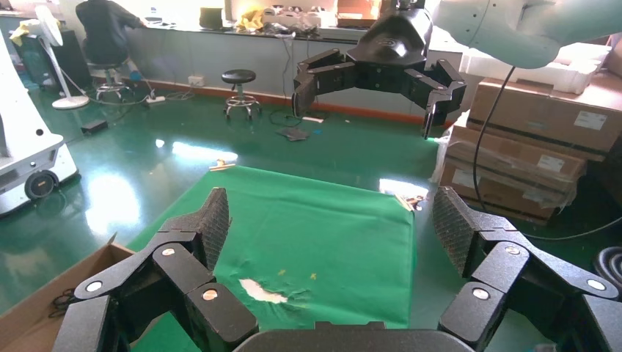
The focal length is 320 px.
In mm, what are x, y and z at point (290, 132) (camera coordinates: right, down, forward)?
(-199, -437, 2936)

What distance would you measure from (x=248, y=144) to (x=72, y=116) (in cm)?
189.5

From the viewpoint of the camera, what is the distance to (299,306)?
567 mm

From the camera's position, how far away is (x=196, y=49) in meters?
3.538

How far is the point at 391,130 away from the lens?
3.033 meters

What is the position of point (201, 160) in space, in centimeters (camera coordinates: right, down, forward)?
(-87.4, -15.6, 252.3)

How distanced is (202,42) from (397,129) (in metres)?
2.293

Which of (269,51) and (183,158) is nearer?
(183,158)

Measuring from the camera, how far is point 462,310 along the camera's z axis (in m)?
0.079

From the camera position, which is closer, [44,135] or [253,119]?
[44,135]

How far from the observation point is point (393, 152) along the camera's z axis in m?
2.660

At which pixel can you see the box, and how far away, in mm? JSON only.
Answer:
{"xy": [45, 309], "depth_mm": 519}

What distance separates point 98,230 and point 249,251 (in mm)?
1632

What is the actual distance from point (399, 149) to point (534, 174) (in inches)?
44.29

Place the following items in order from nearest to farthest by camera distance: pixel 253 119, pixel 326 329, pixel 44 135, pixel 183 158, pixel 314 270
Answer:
1. pixel 326 329
2. pixel 314 270
3. pixel 44 135
4. pixel 183 158
5. pixel 253 119

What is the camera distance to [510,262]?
98mm

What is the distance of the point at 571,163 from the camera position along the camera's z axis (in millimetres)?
1603

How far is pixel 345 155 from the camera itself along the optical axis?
8.513ft
